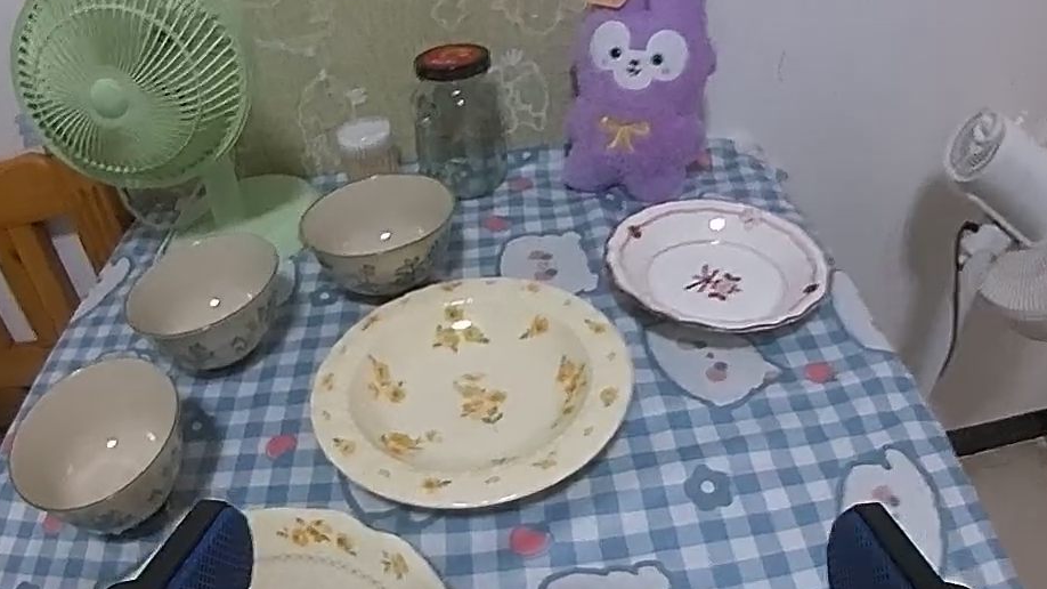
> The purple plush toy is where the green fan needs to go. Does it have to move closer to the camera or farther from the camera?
farther
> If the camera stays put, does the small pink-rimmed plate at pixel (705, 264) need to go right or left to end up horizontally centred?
left
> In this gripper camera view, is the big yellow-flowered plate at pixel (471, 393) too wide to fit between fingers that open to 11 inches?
no
